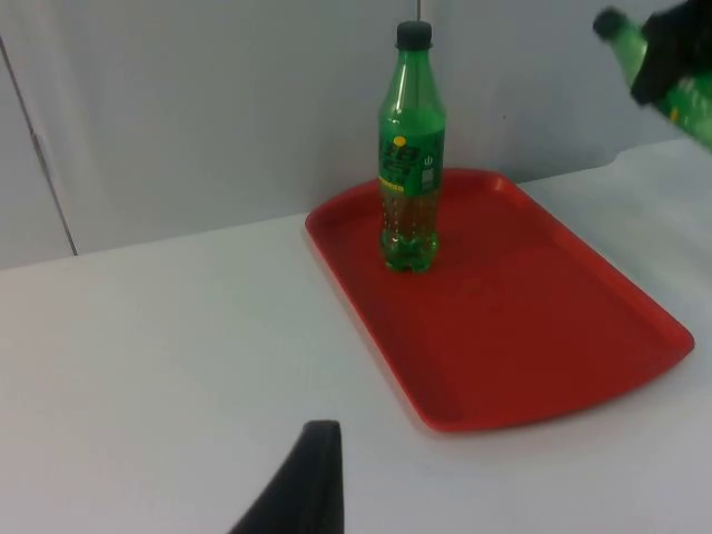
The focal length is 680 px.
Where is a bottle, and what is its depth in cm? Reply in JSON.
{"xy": [412, 119], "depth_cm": 58.0}
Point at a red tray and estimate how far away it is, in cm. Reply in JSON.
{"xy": [523, 328], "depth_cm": 61.4}
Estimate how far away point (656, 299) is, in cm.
64.7
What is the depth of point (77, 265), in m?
0.710
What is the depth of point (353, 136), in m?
0.734
